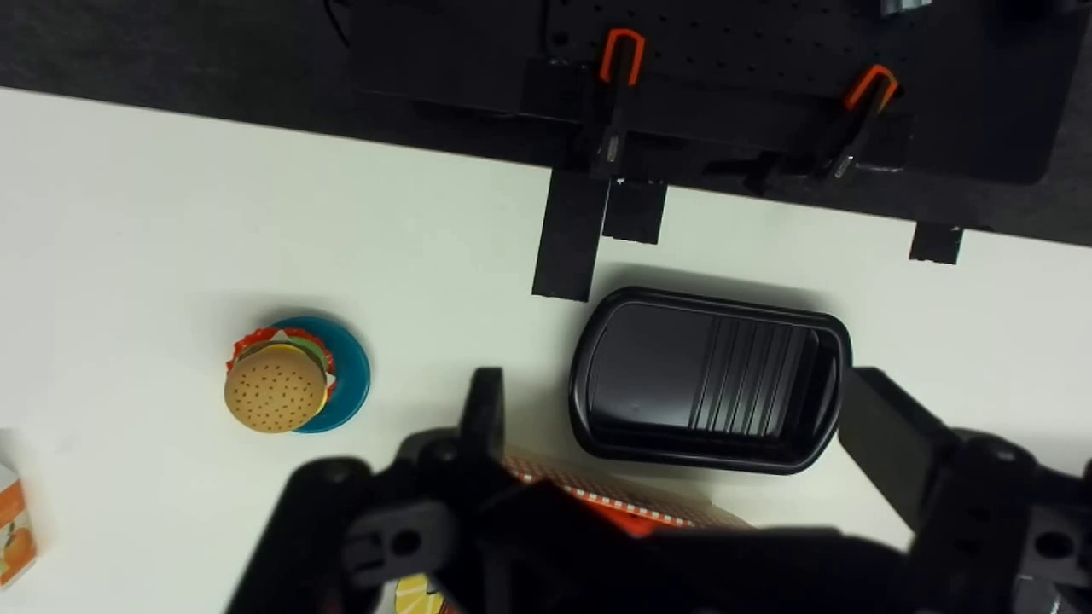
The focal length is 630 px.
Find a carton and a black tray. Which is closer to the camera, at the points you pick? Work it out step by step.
Carton: pixel (14, 530), depth ≈ 49.4 cm
Black tray: pixel (647, 367), depth ≈ 56.1 cm
Comparison: 49.4 < 56.1
Answer: carton
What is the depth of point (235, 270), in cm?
49.4
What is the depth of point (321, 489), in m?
0.103
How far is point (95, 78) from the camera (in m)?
1.033
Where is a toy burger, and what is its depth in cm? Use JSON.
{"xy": [275, 388], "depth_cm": 45.1}
